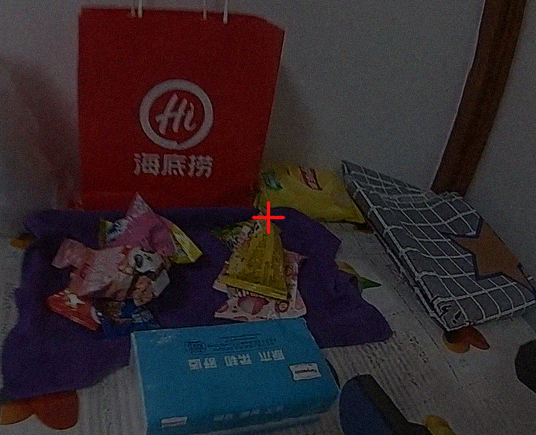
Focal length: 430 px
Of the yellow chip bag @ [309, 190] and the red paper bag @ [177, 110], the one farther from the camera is the yellow chip bag.
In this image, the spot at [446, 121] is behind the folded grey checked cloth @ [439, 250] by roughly 163 millimetres.
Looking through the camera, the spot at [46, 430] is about 274 millimetres away.
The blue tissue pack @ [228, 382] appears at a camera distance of 298 millimetres.
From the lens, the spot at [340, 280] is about 474 millimetres away.
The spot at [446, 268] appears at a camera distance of 575 millimetres.
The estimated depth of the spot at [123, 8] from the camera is 467 millimetres.
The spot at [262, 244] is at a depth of 422 millimetres.
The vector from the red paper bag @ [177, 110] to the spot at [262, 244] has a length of 187 millimetres.
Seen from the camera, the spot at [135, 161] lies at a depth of 494 millimetres.
